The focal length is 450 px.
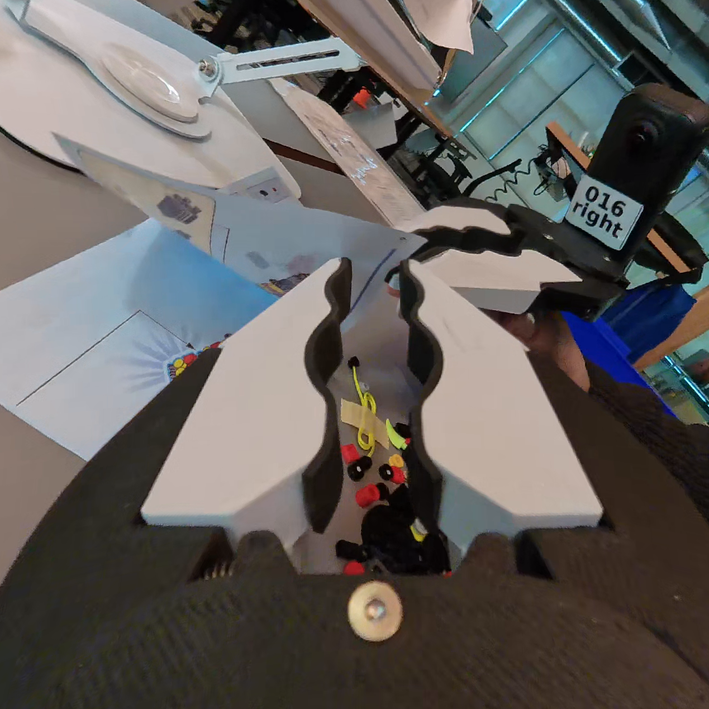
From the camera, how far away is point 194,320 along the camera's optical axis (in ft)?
0.644

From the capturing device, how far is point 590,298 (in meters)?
0.189

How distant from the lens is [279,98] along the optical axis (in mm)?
518

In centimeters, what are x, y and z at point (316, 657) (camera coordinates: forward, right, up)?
(5.1, -0.4, -3.1)

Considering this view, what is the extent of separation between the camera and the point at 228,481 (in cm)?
7.2

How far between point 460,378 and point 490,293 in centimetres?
9.2

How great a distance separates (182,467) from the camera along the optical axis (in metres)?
0.074

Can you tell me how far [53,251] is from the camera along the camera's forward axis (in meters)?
0.170

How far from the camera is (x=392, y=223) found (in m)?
0.533

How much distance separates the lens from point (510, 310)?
18.1 centimetres

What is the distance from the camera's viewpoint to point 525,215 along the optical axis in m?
0.237

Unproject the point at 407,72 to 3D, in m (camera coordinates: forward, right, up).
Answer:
(0.272, 0.035, 0.186)

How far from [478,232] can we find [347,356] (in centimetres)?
11.0

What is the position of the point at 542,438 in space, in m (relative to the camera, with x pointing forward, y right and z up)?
(0.076, 0.032, -0.014)
